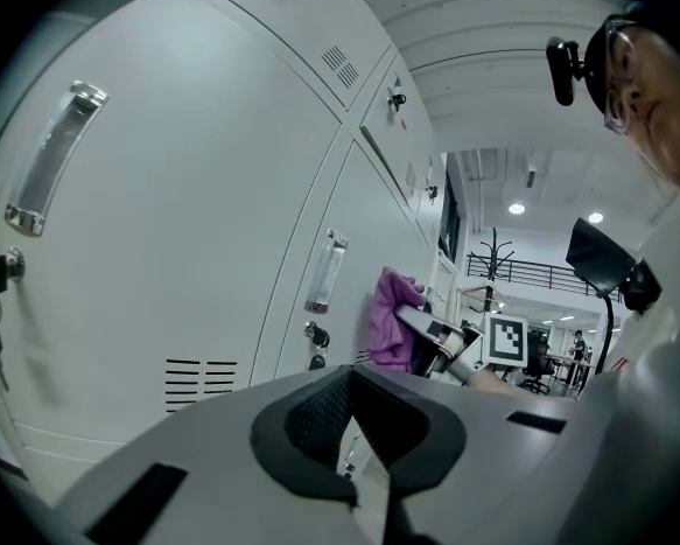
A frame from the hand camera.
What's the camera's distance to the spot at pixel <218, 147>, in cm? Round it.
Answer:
Approx. 12 cm.
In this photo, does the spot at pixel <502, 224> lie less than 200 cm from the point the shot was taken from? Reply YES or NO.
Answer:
NO.
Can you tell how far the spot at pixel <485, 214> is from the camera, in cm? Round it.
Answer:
Approx. 445 cm.
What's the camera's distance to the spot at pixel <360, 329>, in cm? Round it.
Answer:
Approx. 32 cm.
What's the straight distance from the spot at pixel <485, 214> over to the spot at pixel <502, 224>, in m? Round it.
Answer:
Approx. 0.76 m.
